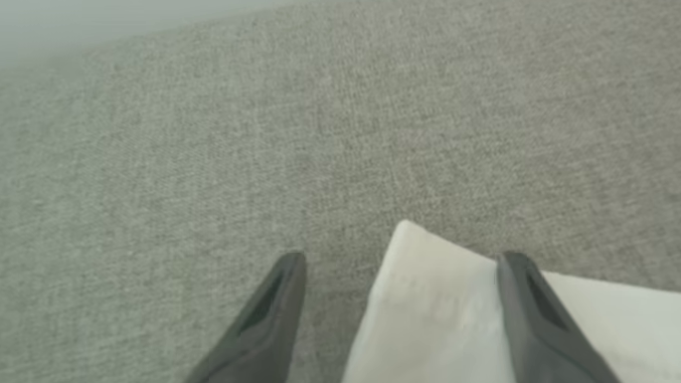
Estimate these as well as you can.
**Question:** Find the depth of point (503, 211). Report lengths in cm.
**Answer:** 10.2 centimetres

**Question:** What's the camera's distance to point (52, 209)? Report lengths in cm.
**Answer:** 12.2 centimetres

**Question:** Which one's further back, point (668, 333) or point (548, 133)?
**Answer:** point (548, 133)

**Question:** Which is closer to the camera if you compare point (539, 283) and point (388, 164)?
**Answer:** point (539, 283)

